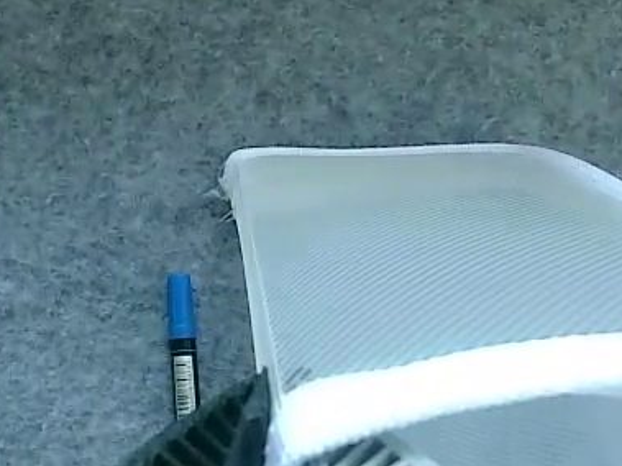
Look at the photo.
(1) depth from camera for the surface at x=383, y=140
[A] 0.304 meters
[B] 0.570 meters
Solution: [A]
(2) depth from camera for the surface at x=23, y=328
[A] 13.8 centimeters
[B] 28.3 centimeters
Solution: [B]
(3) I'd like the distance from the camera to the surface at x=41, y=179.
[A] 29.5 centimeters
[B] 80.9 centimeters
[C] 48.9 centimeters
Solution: [A]
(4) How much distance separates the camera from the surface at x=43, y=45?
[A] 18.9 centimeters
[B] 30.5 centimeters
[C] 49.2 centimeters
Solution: [B]
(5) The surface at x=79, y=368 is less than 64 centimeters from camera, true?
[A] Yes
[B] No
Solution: [A]
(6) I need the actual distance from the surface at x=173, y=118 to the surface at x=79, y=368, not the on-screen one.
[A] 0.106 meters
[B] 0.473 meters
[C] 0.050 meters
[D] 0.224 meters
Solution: [A]
